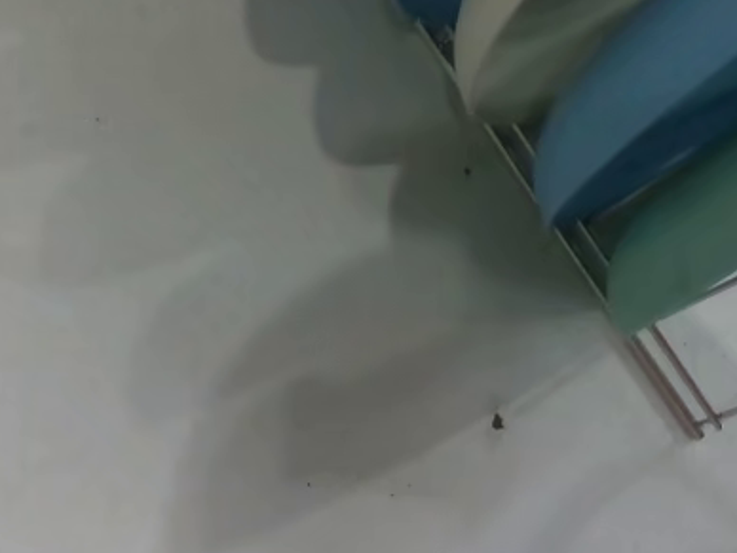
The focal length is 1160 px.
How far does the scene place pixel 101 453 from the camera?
0.301 metres

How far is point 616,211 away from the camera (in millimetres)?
352

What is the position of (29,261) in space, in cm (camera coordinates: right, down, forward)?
(-8.8, -0.4, 30.8)

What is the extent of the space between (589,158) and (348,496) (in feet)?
0.382

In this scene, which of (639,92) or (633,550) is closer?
(639,92)

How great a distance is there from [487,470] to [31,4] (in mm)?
184

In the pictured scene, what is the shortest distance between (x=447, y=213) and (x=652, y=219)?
82 millimetres

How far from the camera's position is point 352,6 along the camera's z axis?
1.205 feet

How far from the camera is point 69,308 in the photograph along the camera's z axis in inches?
12.15

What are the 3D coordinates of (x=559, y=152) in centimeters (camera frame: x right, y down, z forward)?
(4.7, -3.1, 28.6)

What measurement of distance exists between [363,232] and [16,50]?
10.9cm

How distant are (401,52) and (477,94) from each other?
6.6 cm

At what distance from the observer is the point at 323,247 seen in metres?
0.340

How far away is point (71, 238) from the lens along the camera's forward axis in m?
0.314

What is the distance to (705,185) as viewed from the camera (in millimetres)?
274

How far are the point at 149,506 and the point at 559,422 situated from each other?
125 millimetres

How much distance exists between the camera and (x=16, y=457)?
294 mm

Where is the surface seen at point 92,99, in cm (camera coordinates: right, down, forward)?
(-7.6, -4.9, 32.7)

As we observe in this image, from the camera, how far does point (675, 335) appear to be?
378 mm

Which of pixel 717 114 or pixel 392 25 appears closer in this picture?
pixel 717 114

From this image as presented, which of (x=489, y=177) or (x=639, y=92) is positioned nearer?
(x=639, y=92)
